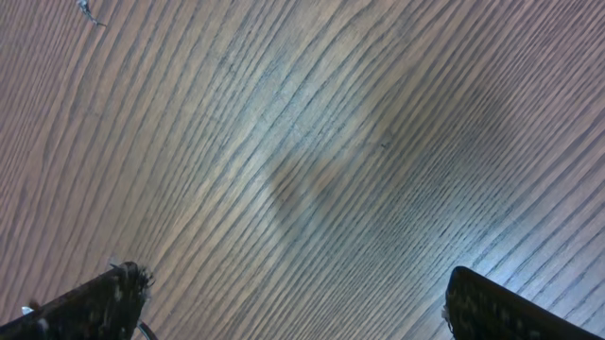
lens-to-pixel (305, 160) distance: 19.5 centimetres
pixel (267, 248) distance from viewpoint: 20.9 centimetres
far object pixel (198, 143) vs pixel (26, 202): pixel (26, 202)
pixel (96, 195) depth estimate: 22.6 centimetres
camera depth of pixel (502, 149): 17.5 centimetres
depth to pixel (62, 176): 22.9 centimetres
